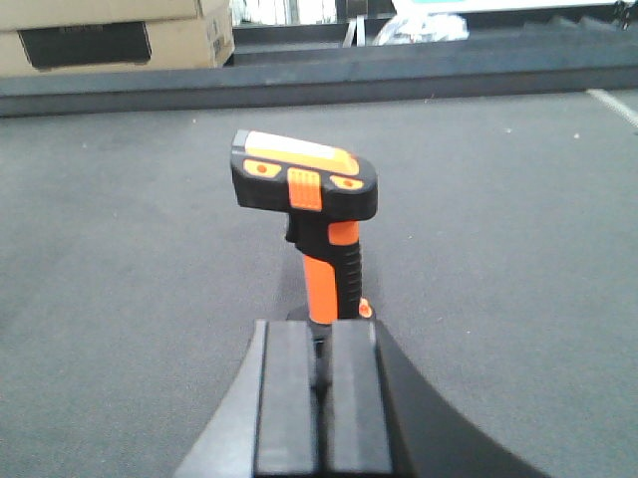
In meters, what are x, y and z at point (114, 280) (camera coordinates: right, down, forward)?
(-0.218, 0.059, 0.528)

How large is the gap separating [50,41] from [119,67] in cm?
13.2

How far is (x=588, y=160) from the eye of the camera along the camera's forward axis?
26.49 inches

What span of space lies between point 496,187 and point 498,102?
1.060 feet

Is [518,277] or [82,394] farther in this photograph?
[518,277]

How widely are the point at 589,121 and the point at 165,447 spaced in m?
0.76

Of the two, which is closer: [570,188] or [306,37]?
[570,188]

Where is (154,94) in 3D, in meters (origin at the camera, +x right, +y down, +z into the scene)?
(-0.326, -0.260, 0.980)

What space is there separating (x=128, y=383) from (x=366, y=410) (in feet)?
1.22

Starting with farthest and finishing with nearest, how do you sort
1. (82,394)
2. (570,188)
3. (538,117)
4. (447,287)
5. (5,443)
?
(538,117)
(570,188)
(447,287)
(82,394)
(5,443)

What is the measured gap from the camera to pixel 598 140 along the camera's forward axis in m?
0.72

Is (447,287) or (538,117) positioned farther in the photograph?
(538,117)

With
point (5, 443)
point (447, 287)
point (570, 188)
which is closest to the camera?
point (5, 443)

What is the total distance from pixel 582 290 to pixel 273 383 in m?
0.44

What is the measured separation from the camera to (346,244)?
362 mm

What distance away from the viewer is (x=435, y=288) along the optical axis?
0.47m

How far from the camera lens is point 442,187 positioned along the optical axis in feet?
2.12

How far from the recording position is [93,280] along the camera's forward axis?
531 mm

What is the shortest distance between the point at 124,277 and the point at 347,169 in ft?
1.04

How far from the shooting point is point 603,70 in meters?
0.89

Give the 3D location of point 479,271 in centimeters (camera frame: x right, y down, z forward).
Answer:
(16.0, 4.6, 49.2)

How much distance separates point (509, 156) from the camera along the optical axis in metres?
0.70

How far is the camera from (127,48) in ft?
3.17
